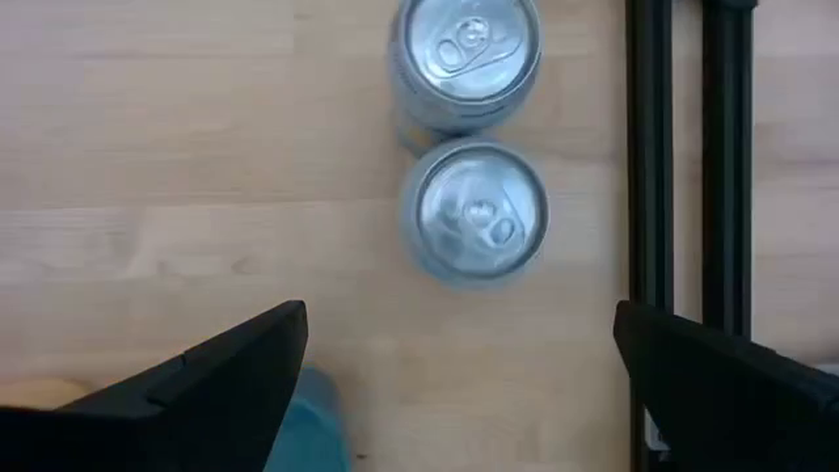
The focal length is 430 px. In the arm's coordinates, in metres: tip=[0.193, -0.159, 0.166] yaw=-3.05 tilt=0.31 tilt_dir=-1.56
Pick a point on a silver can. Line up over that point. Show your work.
Silver can: pixel (473, 220)
Spot straight below the gripper: (442, 277)
Gap right in the picture ≈ 0.012 m
Gap up in the picture ≈ 0.023 m
Picture right, in the arm's axes = (cos(yaw), sin(yaw)) = (cos(-3.05), sin(-3.05)) = (-0.996, -0.091)
Picture up, in the arm's axes = (-sin(yaw), cos(yaw)) = (0.091, -0.996)
Move = gap right · picture right + gap up · picture up = 0.012 · (-0.996, -0.091) + 0.023 · (0.091, -0.996) = (-0.010, -0.024) m
New position = tip + move = (0.193, -0.159) + (-0.010, -0.024) = (0.183, -0.183) m
Distance to move = √((-0.010)² + (-0.024)²) = 0.026 m
Lined up before the move (within 0.02 m)? 0.026 ≥ 0.02, so no
